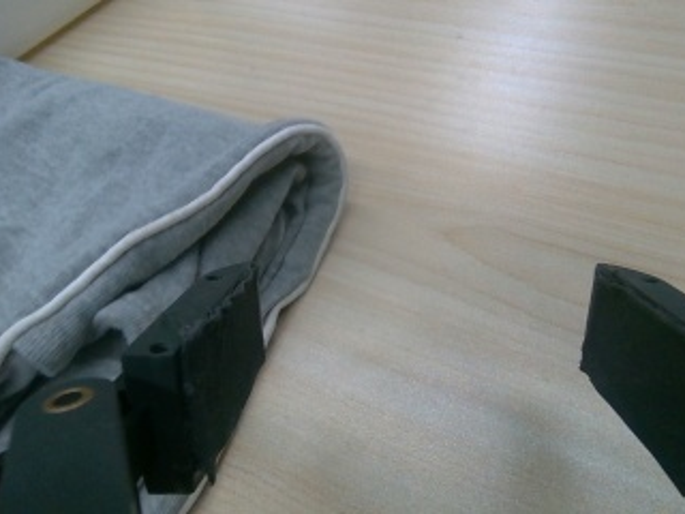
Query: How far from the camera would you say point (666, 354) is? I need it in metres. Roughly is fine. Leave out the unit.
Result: 0.07
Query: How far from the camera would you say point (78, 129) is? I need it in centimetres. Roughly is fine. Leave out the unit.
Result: 19
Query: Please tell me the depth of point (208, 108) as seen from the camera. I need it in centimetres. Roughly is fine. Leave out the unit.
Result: 22
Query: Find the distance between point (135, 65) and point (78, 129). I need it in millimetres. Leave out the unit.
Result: 69
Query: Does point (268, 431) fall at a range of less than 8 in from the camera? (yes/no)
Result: yes
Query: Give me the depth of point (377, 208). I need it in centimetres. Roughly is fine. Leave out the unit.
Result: 17
